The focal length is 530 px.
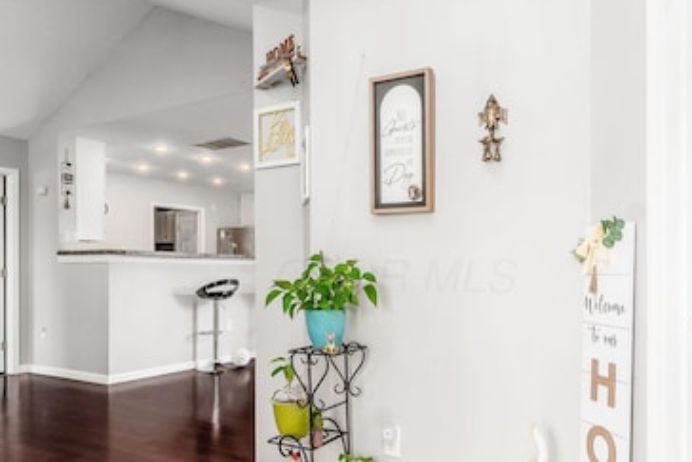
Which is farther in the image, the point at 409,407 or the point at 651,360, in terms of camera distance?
the point at 409,407

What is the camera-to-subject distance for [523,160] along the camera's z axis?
1850 millimetres

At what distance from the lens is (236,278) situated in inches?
253

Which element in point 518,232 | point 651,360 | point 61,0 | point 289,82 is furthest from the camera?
point 61,0

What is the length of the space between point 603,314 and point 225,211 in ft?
29.1

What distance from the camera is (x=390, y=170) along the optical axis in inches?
84.6

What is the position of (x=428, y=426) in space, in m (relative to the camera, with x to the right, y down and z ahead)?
(0.33, 0.77, 1.99)

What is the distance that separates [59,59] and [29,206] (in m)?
1.75

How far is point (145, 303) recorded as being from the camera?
555 centimetres

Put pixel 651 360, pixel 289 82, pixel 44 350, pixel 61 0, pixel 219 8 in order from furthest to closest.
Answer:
pixel 44 350 > pixel 61 0 > pixel 219 8 > pixel 289 82 > pixel 651 360

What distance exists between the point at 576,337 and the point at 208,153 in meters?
5.77

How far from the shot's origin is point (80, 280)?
5.55 meters

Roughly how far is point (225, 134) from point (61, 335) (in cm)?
269

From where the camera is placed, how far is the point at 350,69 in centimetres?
231

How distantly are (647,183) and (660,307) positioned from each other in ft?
1.14

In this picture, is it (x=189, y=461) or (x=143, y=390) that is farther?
(x=143, y=390)

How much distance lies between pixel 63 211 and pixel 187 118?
1853 mm

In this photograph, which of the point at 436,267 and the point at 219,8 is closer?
the point at 436,267

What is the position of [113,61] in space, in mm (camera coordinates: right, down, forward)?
(-2183, -1581, 5447)

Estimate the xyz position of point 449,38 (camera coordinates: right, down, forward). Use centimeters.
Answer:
(40, -72, 205)

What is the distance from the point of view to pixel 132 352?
213 inches

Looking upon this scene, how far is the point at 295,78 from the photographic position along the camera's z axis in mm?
2791

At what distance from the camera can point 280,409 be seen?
2.13m
